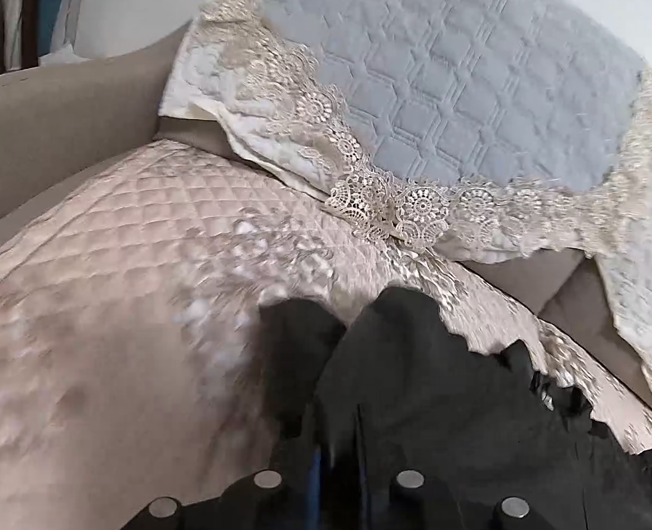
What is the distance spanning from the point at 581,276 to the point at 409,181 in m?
0.34

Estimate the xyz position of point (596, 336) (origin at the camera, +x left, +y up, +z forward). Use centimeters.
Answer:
(-47.6, -10.5, 45.6)

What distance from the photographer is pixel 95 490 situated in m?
0.12

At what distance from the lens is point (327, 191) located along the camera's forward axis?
1.401ft

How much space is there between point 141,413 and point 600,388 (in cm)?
62.2

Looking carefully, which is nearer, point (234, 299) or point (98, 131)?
point (234, 299)

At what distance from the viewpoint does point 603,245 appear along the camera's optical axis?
400 mm

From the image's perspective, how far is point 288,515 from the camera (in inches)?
2.29

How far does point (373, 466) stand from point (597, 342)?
23.99 inches

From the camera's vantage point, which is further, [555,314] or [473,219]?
[555,314]

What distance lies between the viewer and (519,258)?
1.441ft

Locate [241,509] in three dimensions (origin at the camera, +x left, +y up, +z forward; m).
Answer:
(0.019, -0.051, 0.057)

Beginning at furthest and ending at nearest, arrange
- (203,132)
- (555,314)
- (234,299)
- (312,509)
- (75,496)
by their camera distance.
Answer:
(555,314) → (203,132) → (234,299) → (75,496) → (312,509)

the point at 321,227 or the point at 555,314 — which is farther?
the point at 555,314

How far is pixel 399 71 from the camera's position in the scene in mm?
366

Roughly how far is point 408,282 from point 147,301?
10.69 inches

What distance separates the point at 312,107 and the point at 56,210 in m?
0.31

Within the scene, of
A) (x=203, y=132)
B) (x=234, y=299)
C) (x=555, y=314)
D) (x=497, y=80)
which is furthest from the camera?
(x=555, y=314)

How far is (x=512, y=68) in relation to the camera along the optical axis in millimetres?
349

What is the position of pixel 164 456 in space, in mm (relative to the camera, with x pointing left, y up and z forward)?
(89, -99, 148)

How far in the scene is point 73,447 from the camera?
12.7 centimetres

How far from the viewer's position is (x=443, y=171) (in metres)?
0.40

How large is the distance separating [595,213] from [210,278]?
509mm
